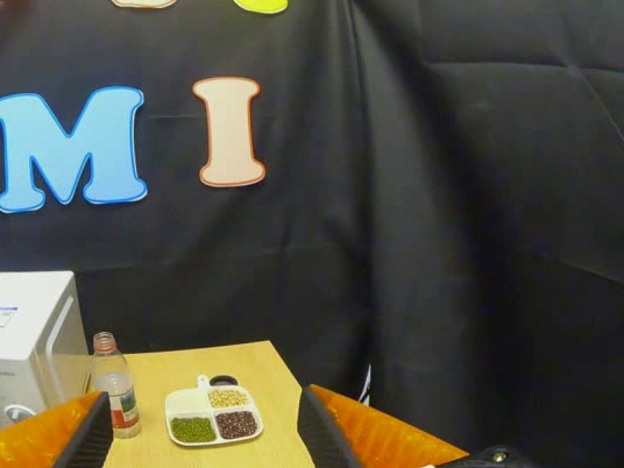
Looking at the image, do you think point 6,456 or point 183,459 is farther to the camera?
point 183,459

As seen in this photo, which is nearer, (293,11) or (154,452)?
(154,452)

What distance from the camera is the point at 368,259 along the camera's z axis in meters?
0.907

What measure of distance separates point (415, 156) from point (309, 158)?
259mm

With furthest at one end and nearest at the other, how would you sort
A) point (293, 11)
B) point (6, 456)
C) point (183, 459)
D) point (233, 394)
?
point (293, 11) > point (233, 394) > point (183, 459) > point (6, 456)

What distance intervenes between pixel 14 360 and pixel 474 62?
0.881 meters

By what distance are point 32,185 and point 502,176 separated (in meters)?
0.912

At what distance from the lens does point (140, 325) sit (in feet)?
2.476

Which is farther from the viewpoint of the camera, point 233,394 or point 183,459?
point 233,394

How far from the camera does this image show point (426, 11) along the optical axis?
2.127ft

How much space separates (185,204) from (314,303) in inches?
16.80

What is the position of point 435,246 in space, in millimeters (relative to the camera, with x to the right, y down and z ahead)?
(258, 26, 736)

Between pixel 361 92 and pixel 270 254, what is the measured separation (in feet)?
1.636

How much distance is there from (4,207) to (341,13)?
3.271 ft

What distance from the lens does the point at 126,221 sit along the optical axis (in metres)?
0.709

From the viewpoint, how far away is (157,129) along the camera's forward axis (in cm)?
70.9

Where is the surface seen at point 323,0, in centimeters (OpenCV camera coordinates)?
(8.8, -70.6, 83.0)

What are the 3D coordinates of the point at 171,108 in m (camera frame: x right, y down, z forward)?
(-0.284, -0.309, 0.715)

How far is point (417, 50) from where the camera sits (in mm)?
694

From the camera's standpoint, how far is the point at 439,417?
0.709 m

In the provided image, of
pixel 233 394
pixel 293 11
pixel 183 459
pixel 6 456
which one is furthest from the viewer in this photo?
pixel 293 11

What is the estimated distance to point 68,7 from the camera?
1.796ft

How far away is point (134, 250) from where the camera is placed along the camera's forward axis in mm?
727
